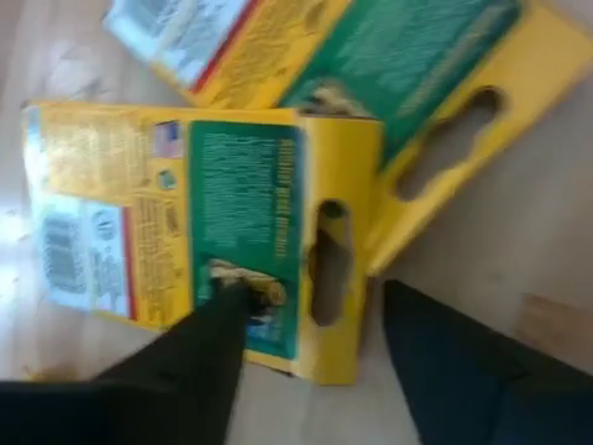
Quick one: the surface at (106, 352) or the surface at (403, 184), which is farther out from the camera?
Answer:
the surface at (106, 352)
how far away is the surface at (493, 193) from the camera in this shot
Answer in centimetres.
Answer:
9.4cm
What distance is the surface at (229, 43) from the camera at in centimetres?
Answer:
10.2cm
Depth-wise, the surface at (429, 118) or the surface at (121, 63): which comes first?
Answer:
the surface at (429, 118)
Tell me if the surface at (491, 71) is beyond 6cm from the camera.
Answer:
yes
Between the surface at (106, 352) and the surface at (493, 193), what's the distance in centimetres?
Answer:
13.5cm
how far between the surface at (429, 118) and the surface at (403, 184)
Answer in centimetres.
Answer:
1.5cm
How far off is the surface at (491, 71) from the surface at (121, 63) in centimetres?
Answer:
11.0cm
